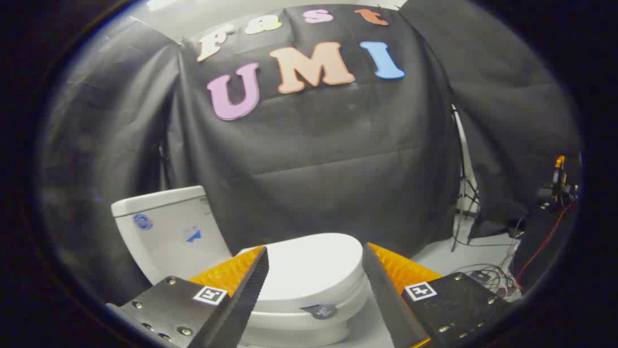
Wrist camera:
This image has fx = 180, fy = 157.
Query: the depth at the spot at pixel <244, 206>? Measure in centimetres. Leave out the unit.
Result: 82
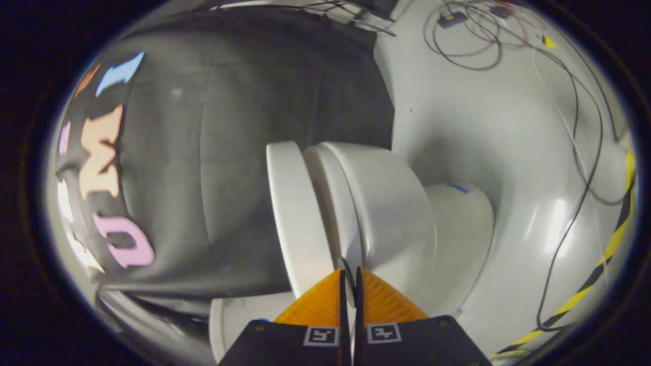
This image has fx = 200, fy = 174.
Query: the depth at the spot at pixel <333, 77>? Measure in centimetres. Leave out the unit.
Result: 60
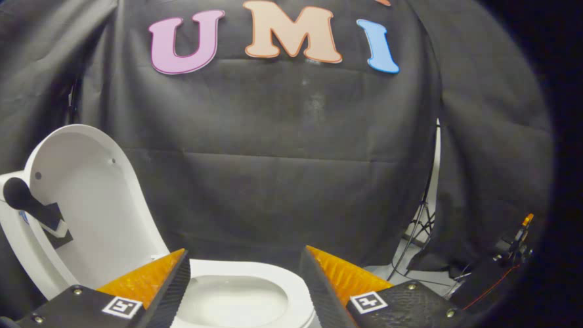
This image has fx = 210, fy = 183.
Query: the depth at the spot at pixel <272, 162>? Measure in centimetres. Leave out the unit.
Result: 70
